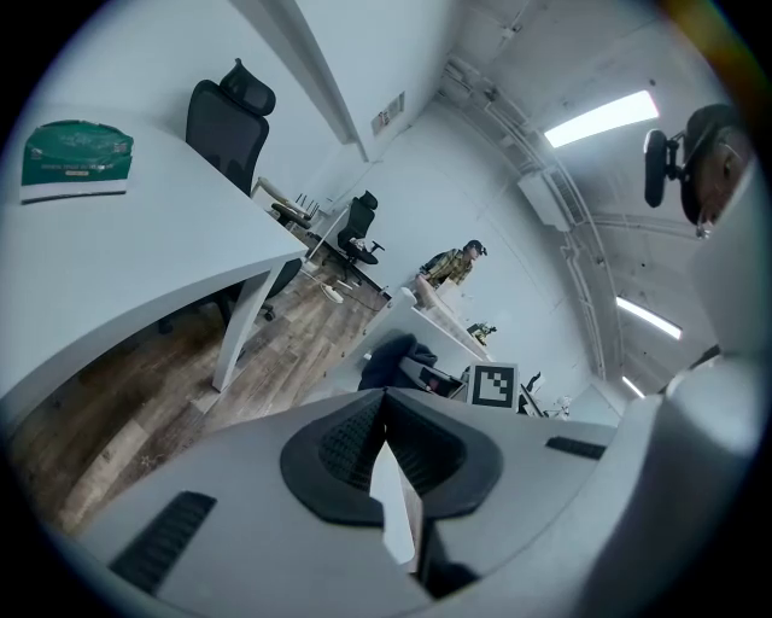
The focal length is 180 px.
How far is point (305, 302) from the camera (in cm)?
148.7
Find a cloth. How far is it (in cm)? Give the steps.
Pixel: (449, 264)
Opposite edges: (436, 256), (459, 283)
Size in the image = √((459 - 436)² + (283 - 256)²) = 35 px
True size ≈ 42.5 cm
Distance = focal length × true size / size in the image = 180 × 42.5 / 35 = 218.6 cm
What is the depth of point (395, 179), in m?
2.371
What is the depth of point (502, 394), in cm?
19.4
